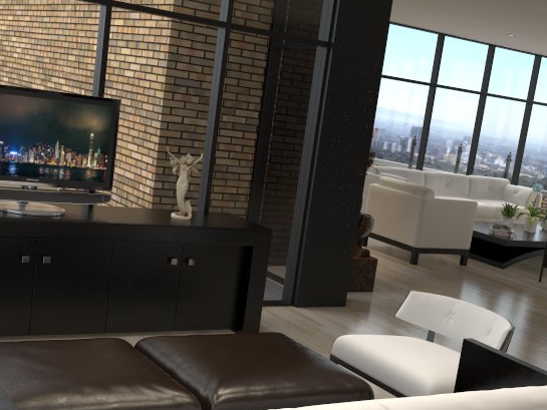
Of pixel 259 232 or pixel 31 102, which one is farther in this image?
pixel 259 232

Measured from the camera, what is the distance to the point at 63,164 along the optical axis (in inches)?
213

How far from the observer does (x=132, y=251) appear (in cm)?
550

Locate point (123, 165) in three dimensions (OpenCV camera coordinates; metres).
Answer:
(-1.01, -0.26, 6.13)

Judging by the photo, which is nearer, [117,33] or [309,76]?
[117,33]

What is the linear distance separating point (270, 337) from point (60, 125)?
199 centimetres

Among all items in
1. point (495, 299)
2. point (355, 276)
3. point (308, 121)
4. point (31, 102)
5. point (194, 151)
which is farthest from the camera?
point (495, 299)

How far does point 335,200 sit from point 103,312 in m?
2.24

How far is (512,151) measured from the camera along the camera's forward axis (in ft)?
44.4

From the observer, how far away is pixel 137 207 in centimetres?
623

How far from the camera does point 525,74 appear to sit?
13.4 meters

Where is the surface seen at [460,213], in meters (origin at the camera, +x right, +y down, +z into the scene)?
(2.09, 0.09, 9.83)

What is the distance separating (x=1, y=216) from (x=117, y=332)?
104cm

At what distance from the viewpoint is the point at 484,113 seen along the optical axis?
13.1m

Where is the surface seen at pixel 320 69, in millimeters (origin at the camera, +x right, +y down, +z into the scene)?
(360, -1015, 6782)

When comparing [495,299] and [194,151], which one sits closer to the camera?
[194,151]

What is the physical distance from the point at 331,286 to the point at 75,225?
99.9 inches

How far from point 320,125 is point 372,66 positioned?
63 cm

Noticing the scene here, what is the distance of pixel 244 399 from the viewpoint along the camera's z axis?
11.5ft

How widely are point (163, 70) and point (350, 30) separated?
59.2 inches

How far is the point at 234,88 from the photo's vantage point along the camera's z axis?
21.2 ft

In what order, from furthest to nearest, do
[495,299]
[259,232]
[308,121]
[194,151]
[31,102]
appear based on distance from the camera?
[495,299] → [308,121] → [194,151] → [259,232] → [31,102]

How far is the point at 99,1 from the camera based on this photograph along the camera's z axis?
580cm
